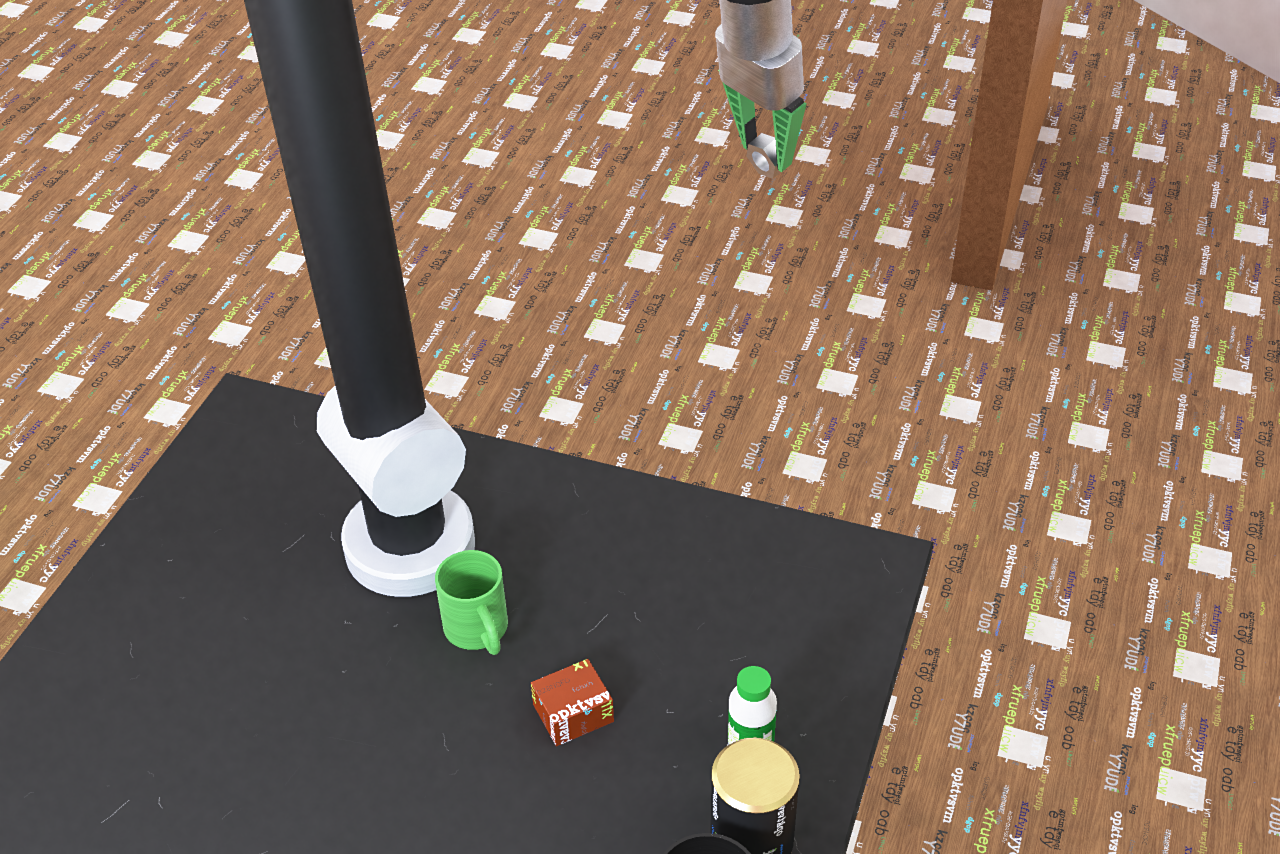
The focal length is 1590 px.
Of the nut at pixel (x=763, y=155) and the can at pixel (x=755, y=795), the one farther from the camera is the nut.
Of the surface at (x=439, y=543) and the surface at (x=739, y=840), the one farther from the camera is the surface at (x=439, y=543).
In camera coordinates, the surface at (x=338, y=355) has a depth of 4.7ft.
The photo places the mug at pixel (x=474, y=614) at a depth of 5.0ft.
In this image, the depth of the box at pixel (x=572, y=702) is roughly 4.9ft.
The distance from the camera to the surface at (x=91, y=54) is 13.4ft.
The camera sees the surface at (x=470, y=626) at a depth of 5.1ft.
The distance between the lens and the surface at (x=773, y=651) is 5.1ft.
